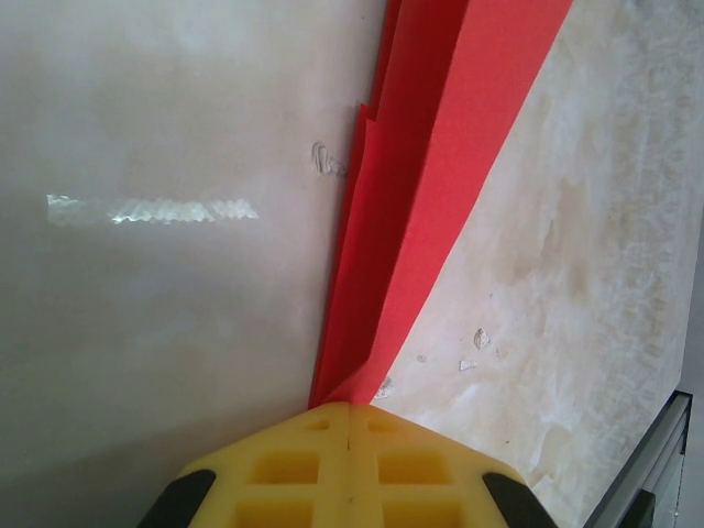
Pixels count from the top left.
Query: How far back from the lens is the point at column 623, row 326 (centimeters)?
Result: 25.7 cm
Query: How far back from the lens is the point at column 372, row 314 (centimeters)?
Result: 8.8 cm
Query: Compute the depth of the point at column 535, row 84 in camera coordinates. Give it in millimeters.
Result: 142 mm
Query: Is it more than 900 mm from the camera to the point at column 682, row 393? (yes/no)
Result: no
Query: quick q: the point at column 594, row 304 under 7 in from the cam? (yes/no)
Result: no
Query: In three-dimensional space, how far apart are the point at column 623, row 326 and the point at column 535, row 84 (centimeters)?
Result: 18.2 cm
